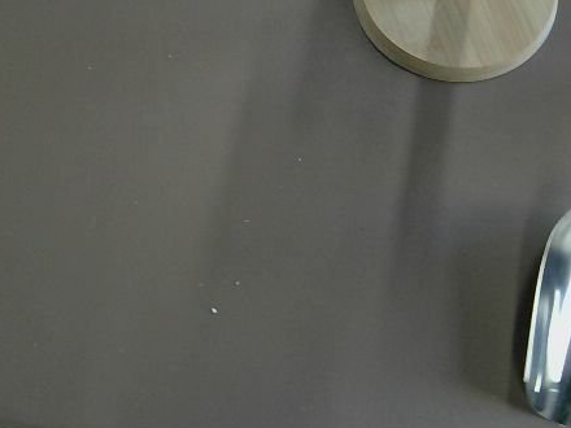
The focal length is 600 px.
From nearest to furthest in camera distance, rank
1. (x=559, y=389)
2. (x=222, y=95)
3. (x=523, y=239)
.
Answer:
(x=559, y=389), (x=523, y=239), (x=222, y=95)

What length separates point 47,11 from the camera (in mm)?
459

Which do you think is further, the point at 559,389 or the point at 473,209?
the point at 473,209

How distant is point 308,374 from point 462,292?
0.114 meters

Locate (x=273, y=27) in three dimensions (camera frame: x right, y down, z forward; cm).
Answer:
(-0.9, -14.0, 45.2)

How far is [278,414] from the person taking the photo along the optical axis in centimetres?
37.1

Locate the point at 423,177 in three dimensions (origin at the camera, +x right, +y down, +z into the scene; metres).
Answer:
(0.096, -0.026, 0.416)

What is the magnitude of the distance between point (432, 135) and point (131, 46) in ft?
0.757

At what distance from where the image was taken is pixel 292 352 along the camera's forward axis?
0.383 m

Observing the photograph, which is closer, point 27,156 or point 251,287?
point 251,287

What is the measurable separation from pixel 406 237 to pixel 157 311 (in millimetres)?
172

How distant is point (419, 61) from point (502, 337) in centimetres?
19.9

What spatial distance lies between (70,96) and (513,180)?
32.0 centimetres

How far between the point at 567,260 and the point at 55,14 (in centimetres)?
40.1

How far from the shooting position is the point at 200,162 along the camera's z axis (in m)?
0.421

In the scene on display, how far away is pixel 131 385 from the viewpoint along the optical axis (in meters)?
0.378

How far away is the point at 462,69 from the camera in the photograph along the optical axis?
42.8 centimetres

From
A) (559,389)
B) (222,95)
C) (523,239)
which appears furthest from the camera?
(222,95)

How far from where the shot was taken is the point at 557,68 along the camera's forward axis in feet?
1.439

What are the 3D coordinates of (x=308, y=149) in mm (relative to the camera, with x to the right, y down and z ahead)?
(16, -45, 423)

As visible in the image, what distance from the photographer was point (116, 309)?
392 millimetres

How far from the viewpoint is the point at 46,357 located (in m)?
0.384

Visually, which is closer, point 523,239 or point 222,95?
point 523,239
